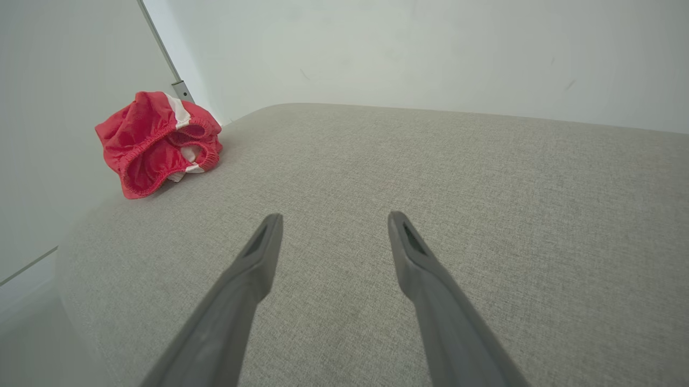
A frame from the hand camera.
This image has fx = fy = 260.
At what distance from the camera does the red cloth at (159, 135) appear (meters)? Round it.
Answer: 0.33 meters
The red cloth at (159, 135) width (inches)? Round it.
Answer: 6 inches
